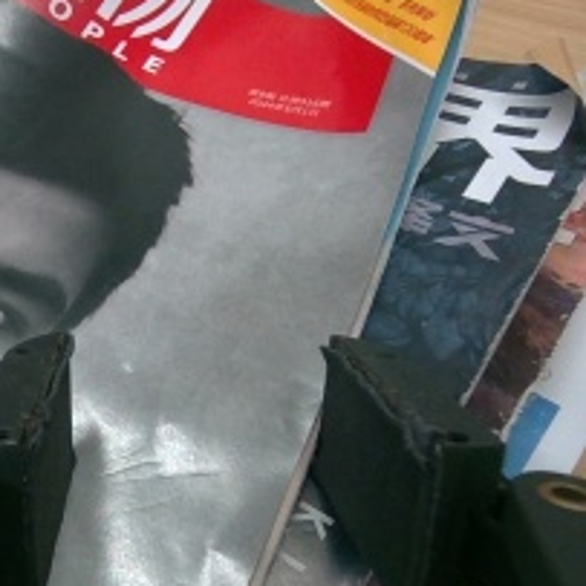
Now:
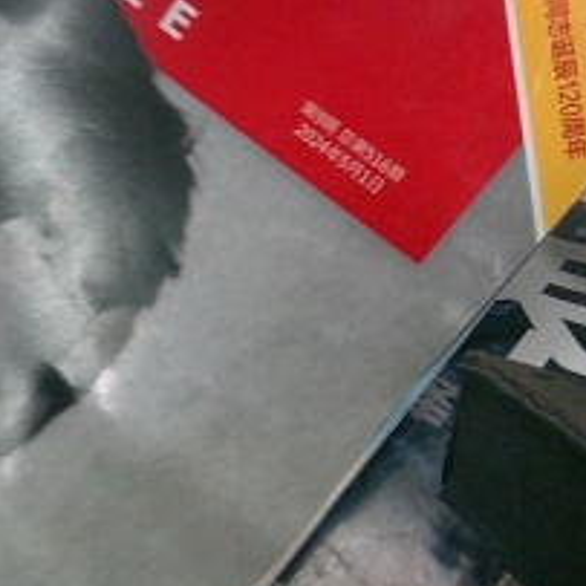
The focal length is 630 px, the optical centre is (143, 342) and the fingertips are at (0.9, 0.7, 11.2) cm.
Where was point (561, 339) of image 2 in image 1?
[514, 162]
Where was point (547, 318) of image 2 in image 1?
[500, 149]
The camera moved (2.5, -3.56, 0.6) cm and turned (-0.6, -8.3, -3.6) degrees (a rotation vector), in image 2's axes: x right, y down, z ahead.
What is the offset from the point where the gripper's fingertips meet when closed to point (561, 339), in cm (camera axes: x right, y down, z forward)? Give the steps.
Match in image 1: (514, 162)
Lens distortion: small
Corrected for the turn = (514, 162) rotated by (0.6, 8.3, 3.6) degrees = (663, 164)
Shift in y = 164 - 339 = -175 px
Pixels from centre = 164 - 342 = -178 px
Depth = (focal length * move down - pixels from centre * move ahead) / shift = (630 * (-3.56) - (-178) * 0.6) / (-175) = (-2242.8 - (-106.8)) / (-175) = -2136 / (-175) = 12.2 cm
Right of the camera = (x - centre x) * depth / focal length = (561 - 143) * 12.2 / 630 = 8.1 cm
Down from the camera = (y - centre y) * depth / focal length = (339 - 342) * 12.2 / 630 = -0.1 cm
Offset = (right, down, depth) - fingertips = (8.1, -0.1, 12.2) - (0.9, 0.7, 11.2) = (7.2, -0.8, 1.0) cm
If I closed now, would that point be between the fingertips? no
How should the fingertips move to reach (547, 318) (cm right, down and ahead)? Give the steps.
Match in image 1: (500, 149)
Lens distortion: small
Corrected for the turn = (500, 149) rotated by (0.6, 8.3, 3.6) degrees = (647, 150)
Shift in y = 150 - 318 = -168 px
Pixels from centre = 150 - 342 = -192 px
Depth = (focal length * move down - pixels from centre * move ahead) / shift = (630 * (-3.56) - (-192) * 0.6) / (-168) = (-2242.8 - (-115.2)) / (-168) = -2127.6 / (-168) = 12.7 cm
Right of the camera = (x - centre x) * depth / focal length = (547 - 143) * 12.7 / 630 = 8.1 cm
Down from the camera = (y - centre y) * depth / focal length = (318 - 342) * 12.7 / 630 = -0.5 cm
Offset = (right, down, depth) - fingertips = (8.1, -0.5, 12.7) - (0.9, 0.7, 11.2) = (7.2, -1.2, 1.5) cm
If I closed now, would that point be between the fingertips? no
